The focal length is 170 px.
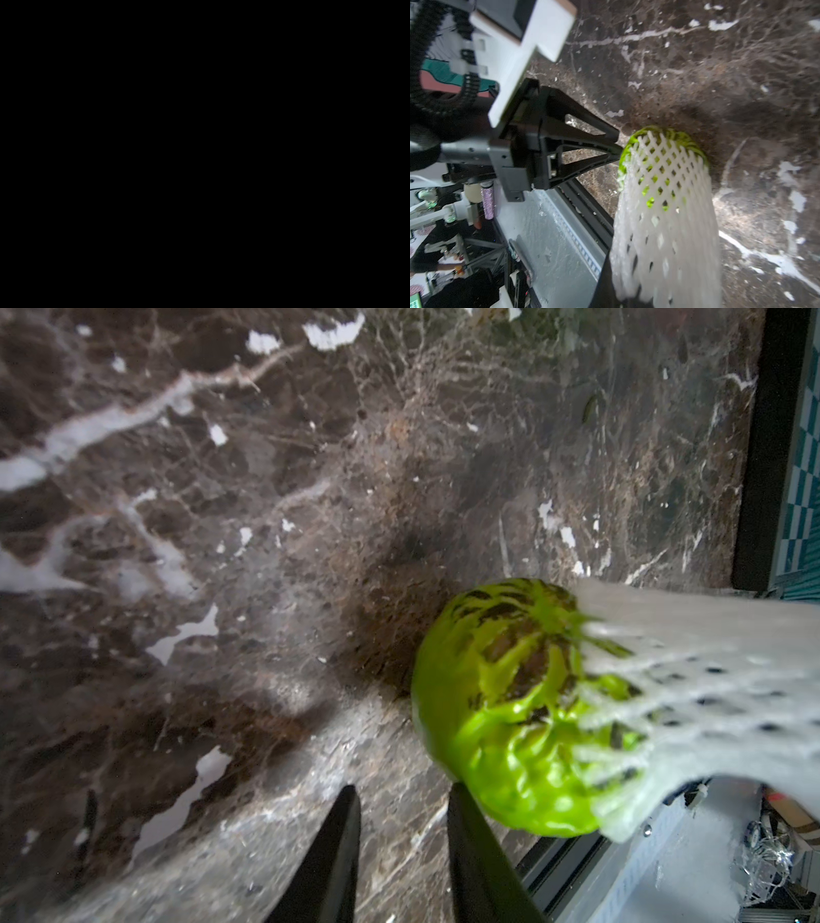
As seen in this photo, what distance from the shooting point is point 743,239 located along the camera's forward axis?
0.15 meters

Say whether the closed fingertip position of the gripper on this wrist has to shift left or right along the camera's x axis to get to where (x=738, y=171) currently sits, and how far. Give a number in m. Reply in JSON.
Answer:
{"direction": "right", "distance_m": 0.106}

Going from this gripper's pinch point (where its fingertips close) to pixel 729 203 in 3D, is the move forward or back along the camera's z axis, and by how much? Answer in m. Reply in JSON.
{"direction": "forward", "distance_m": 0.063}

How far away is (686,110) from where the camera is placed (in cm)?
17.1

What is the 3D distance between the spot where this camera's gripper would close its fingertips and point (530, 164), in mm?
93

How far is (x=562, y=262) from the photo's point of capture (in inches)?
15.58

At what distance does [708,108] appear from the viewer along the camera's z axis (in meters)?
0.16

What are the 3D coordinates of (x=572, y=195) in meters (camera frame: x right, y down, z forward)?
(-0.081, 0.076, 0.332)

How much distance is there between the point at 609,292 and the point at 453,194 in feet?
4.47

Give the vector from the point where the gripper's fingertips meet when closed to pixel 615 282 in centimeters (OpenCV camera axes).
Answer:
(-0.3, -0.6, -2.8)

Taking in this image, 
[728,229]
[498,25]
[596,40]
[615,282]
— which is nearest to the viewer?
[615,282]

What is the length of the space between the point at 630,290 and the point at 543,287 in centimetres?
58.8

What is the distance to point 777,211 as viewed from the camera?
134 millimetres

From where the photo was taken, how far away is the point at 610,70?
0.23 metres

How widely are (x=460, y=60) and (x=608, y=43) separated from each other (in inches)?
6.29

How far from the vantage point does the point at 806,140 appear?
11.9cm

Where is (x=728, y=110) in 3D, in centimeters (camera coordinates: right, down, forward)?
(9.8, -3.5, 14.8)

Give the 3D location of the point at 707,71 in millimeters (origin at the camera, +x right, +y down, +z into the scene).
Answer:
(83, -68, 154)

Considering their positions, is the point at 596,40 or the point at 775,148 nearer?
the point at 775,148

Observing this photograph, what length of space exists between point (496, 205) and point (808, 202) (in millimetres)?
899

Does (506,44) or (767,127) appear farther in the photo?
(767,127)

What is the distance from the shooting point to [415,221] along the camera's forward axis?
0.93 metres

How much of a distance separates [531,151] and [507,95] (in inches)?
1.58

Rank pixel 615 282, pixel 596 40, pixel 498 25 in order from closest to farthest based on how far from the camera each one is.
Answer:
pixel 615 282
pixel 498 25
pixel 596 40

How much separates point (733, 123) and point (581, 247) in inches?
12.47

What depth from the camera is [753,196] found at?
0.14m

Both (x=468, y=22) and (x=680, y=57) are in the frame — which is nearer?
(x=468, y=22)
